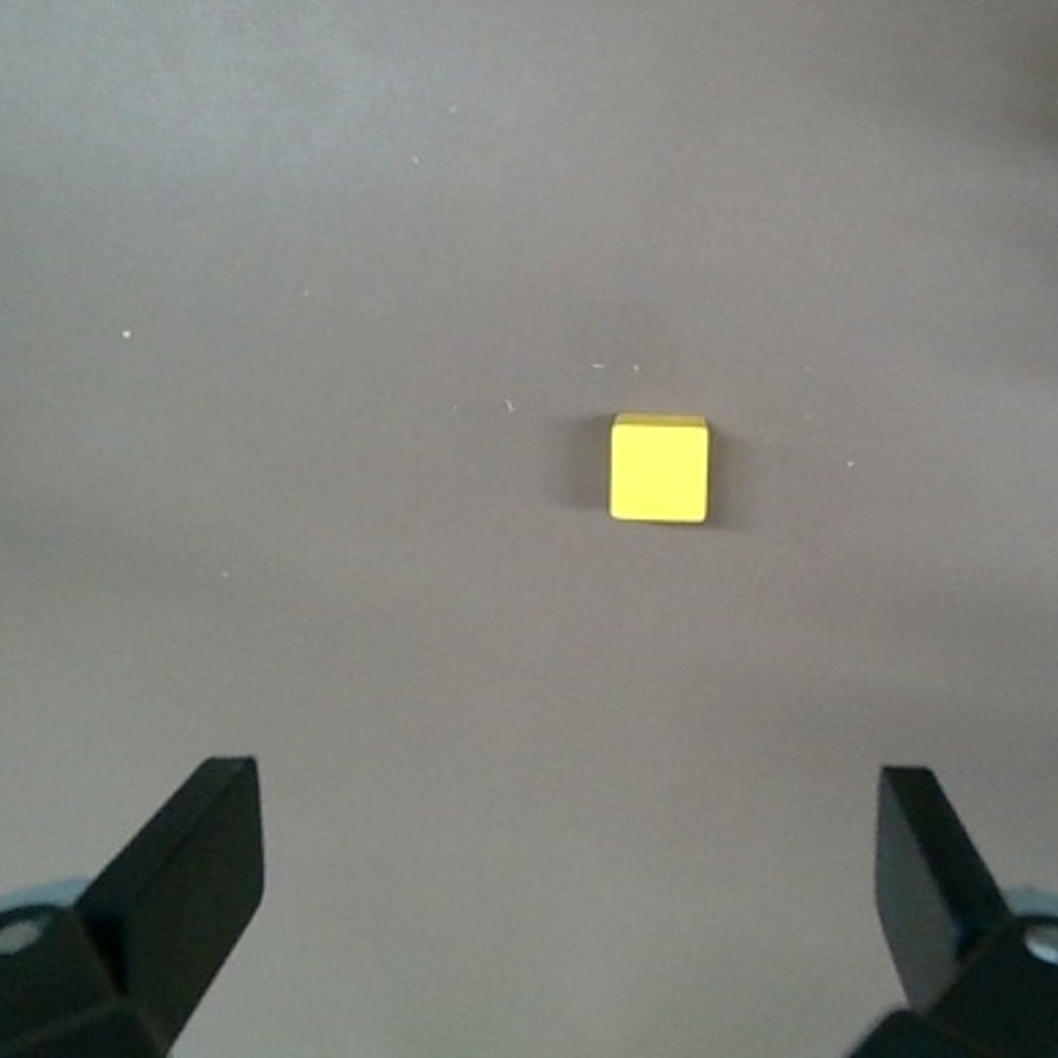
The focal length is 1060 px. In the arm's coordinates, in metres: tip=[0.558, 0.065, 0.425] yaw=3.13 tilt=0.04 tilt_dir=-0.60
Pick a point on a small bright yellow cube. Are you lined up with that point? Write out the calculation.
Small bright yellow cube: pixel (656, 447)
Going straight down, the gripper lands at: (643, 455)
Offset right in the image ≈ 0.007 m
Offset up in the image ≈ 0.004 m
Image right, in the arm's axes = (cos(yaw), sin(yaw)) = (cos(3.13), sin(3.13)) = (-1.000, 0.012)
Image up, in the arm's axes = (-sin(yaw), cos(yaw)) = (-0.012, -1.000)
Move = offset right * image right + offset up * image up = 0.007 * (-1.000, 0.012) + 0.004 * (-0.012, -1.000) = (-0.007, -0.004) m
Goal = tip + move = (0.558, 0.065) + (-0.007, -0.004) = (0.551, 0.061) m
Length of the move = sqrt((-0.007)^2 + (-0.004)^2) = 0.008 m
Lined up (within 0.02 m)? 0.008 < 0.02, so yes
